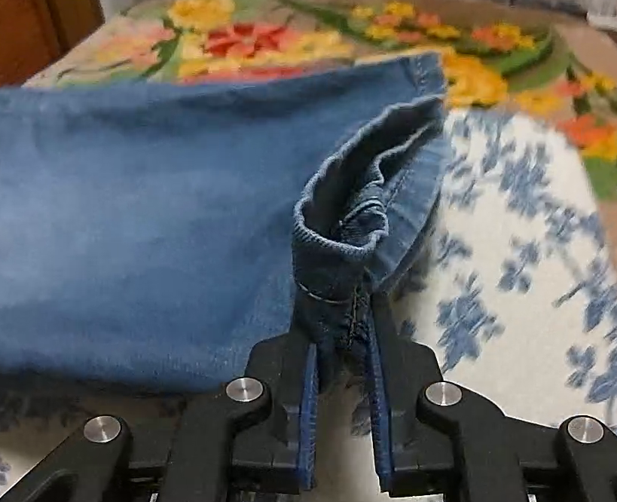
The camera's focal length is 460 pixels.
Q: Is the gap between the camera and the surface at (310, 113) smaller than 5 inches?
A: No.
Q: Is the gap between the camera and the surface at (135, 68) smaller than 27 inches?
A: No.
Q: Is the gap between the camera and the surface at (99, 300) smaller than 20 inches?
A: Yes.
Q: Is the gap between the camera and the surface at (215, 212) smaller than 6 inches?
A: No.
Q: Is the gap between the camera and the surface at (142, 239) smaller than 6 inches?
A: No.
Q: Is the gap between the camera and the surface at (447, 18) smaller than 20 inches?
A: No.
